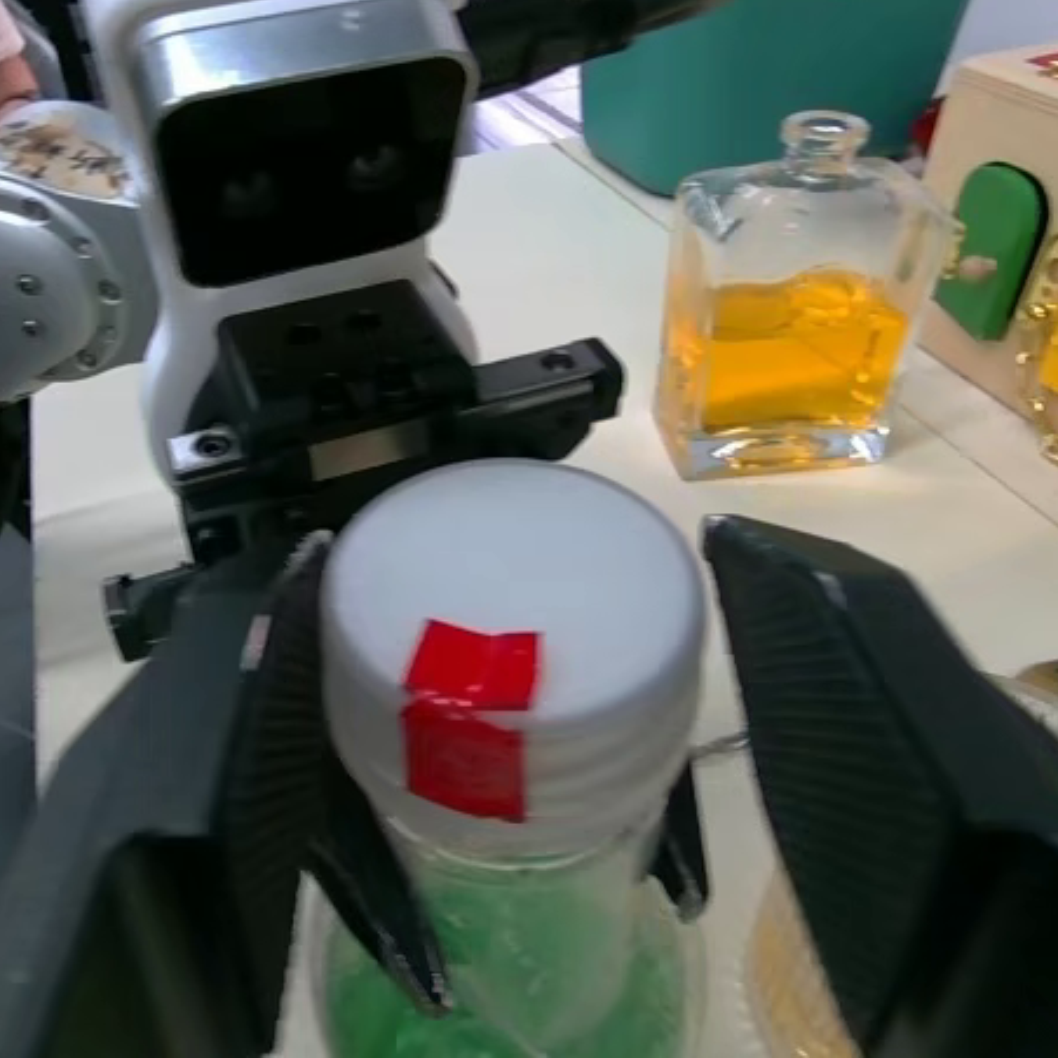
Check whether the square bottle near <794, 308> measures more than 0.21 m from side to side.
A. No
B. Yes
A.
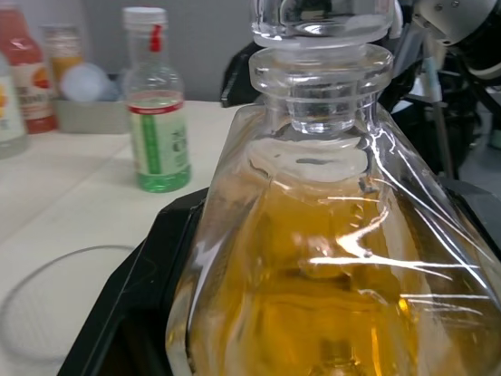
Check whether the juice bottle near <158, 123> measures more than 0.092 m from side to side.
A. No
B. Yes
A.
